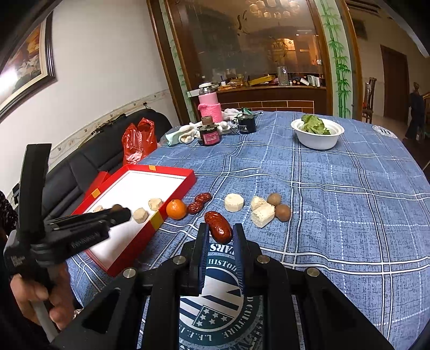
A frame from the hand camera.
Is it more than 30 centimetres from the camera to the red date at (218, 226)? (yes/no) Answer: no
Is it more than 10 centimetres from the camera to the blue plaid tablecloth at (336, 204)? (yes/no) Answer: yes
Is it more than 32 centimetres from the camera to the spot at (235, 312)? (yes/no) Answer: no
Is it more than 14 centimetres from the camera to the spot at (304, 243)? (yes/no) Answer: yes
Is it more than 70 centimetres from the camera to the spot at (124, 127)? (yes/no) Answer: yes
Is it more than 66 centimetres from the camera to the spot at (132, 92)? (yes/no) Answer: yes
